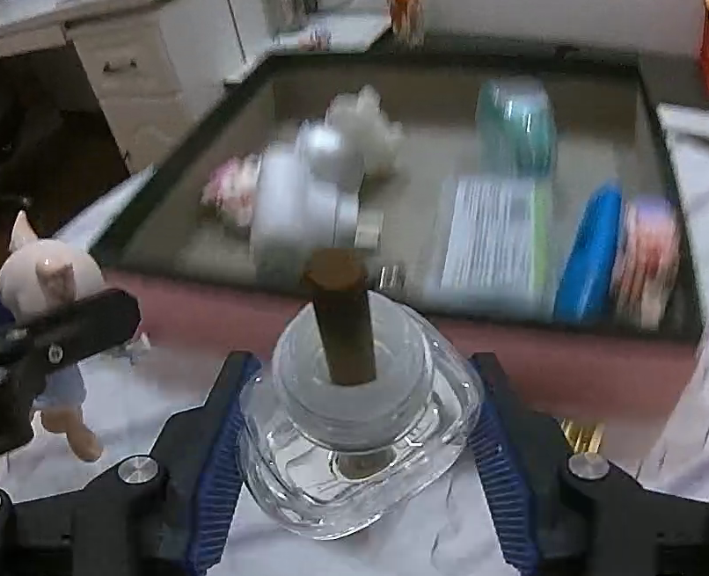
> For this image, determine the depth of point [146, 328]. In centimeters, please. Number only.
28.2
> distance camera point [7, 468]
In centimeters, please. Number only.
23.1
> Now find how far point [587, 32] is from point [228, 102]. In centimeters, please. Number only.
113.7
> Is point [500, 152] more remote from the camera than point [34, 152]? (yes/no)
No
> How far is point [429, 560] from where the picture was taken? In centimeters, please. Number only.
18.6
